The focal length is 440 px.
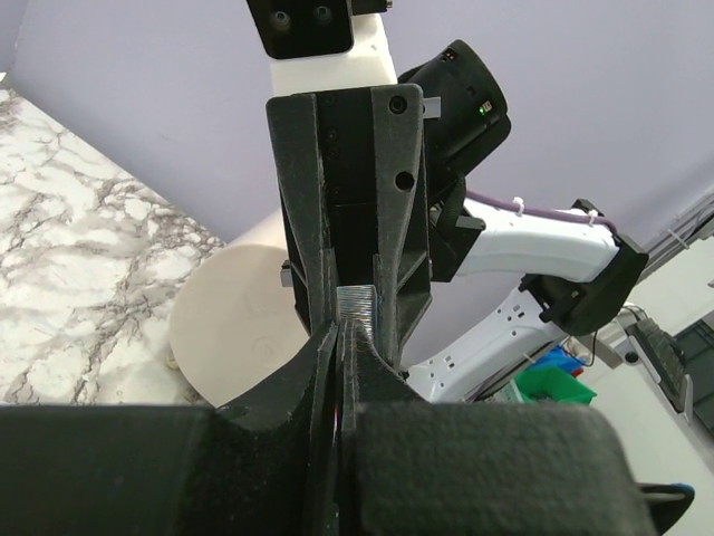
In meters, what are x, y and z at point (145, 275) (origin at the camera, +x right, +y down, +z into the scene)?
(-0.300, 0.002, 0.606)

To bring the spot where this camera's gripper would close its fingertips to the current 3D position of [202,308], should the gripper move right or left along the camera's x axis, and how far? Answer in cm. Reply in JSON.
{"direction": "left", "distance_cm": 16.0}

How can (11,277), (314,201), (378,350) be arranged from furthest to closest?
(11,277) > (314,201) > (378,350)

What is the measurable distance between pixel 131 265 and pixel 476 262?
47.8cm

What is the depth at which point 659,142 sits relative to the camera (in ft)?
2.217

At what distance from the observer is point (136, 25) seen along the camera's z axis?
0.665m

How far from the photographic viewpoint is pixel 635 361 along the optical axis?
835 mm

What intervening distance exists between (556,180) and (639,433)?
2299 mm

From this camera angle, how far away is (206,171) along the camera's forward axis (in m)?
0.764

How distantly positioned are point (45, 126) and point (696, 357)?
2.837 metres

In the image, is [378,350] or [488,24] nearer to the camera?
[378,350]

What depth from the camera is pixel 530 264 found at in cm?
39.8

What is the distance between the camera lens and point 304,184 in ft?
0.596

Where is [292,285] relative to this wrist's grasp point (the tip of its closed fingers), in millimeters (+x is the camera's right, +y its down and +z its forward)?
(-28, -13, 77)

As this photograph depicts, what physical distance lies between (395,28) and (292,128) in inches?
21.61

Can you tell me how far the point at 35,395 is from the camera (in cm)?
41.0

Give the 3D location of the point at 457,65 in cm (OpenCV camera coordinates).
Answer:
(5.7, -12.2, 25.5)

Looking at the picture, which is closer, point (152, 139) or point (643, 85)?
point (643, 85)

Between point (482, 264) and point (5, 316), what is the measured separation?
1.557ft

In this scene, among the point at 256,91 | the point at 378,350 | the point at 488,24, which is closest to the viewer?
the point at 378,350

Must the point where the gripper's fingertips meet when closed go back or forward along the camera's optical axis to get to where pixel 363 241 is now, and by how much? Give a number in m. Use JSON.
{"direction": "forward", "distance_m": 0.064}

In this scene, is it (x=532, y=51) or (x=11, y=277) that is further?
(x=532, y=51)

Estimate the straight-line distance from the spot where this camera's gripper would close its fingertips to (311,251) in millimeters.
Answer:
36

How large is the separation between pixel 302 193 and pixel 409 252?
58mm

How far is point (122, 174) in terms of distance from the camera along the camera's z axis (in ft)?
2.386

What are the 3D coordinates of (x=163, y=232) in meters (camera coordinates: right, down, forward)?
(-0.315, -0.065, 0.694)

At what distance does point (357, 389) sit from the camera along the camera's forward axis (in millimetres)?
86
